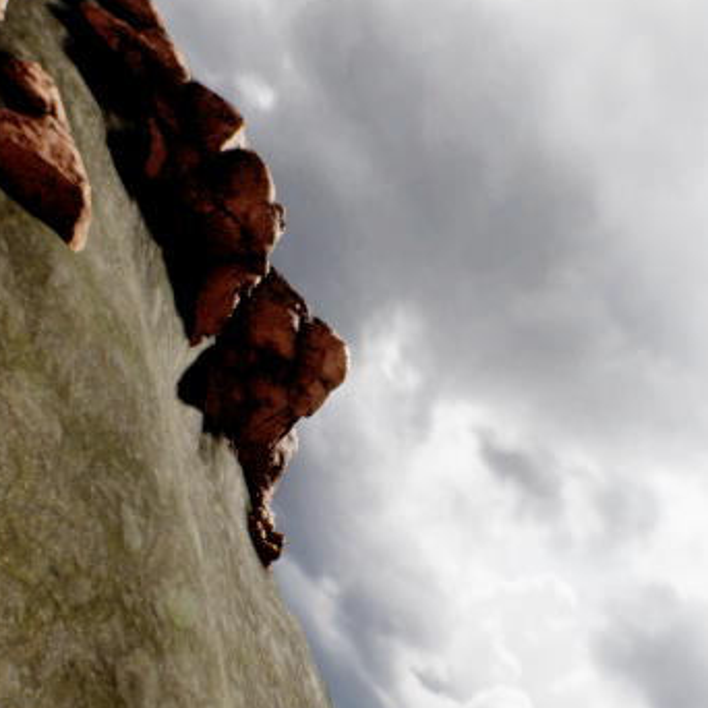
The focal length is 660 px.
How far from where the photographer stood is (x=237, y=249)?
1038 inches

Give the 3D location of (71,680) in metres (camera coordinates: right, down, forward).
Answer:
(-4.79, 5.56, 11.10)

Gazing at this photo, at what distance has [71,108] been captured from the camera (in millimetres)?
18641

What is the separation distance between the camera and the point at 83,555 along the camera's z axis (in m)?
12.7

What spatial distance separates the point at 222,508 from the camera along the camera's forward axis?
27664 millimetres

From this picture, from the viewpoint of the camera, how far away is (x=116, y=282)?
18.0 metres

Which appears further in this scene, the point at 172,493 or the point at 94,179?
the point at 94,179

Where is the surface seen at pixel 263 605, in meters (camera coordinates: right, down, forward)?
(-4.06, 11.34, 28.97)

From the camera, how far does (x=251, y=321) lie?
33.9 meters

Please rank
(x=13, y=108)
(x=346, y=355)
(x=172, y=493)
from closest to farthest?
(x=13, y=108), (x=172, y=493), (x=346, y=355)

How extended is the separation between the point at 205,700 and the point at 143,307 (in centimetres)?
1138

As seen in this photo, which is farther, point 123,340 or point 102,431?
point 123,340

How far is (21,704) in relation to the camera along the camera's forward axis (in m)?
9.89

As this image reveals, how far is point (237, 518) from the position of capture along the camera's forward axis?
98.5 feet

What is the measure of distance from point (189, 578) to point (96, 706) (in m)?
5.02

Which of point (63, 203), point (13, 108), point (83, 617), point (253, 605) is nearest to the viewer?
point (83, 617)

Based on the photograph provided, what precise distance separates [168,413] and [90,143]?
307 inches

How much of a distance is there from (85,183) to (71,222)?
1.05 m

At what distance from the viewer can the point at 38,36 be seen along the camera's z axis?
1884cm

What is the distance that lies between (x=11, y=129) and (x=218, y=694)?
13404 millimetres

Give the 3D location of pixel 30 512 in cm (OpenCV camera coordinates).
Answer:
(-555, 279, 1160)

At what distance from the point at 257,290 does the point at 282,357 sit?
3771 mm

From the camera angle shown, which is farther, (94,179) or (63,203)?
(94,179)
